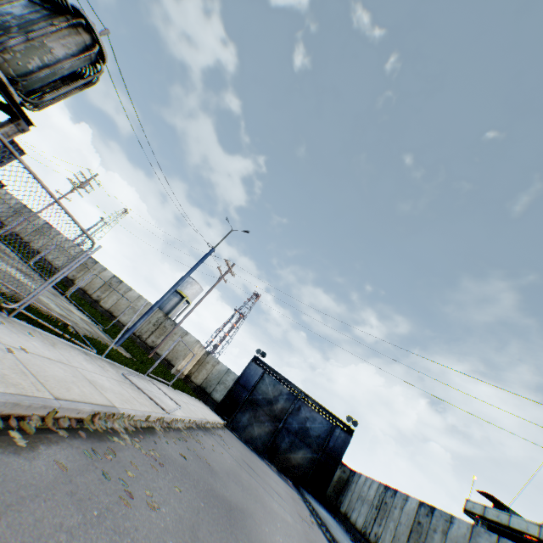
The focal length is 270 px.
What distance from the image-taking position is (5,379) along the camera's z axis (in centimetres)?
330

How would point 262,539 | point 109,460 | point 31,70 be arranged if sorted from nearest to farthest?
1. point 109,460
2. point 262,539
3. point 31,70

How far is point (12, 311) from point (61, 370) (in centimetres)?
248

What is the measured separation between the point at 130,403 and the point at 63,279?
85.7 feet

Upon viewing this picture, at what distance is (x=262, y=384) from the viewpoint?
83.9 ft

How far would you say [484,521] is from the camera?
1939cm

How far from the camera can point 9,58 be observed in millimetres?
6668

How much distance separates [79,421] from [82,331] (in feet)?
25.0

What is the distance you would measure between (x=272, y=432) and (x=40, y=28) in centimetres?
2702

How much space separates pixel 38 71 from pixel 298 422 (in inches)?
1050

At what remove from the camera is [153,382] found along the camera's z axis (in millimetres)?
12414

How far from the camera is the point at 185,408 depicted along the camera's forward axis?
495 inches

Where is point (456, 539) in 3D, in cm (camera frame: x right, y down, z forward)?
(686, 994, 1009)

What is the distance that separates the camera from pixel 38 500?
241cm

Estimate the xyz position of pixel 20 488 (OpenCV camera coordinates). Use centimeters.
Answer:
(-220, 190, 238)

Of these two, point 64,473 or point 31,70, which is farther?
point 31,70

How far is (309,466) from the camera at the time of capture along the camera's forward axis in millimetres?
22641

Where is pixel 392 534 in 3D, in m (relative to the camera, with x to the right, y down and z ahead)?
(5.95, 12.97, 13.37)

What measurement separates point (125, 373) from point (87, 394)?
4.55 metres

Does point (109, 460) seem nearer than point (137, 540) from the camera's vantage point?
No

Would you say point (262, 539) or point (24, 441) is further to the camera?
point (262, 539)

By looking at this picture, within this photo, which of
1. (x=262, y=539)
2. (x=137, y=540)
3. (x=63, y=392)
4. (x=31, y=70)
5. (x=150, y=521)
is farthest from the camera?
(x=31, y=70)

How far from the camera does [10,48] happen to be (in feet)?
21.8
